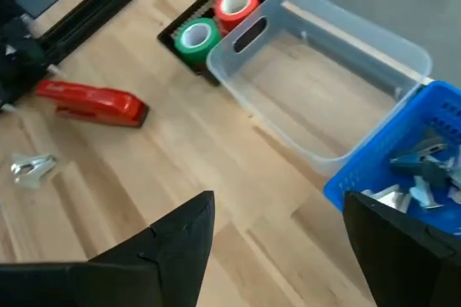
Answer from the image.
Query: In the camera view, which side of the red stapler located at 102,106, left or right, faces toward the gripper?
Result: right
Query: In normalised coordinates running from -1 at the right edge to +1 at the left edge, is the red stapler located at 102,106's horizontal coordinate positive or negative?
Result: positive
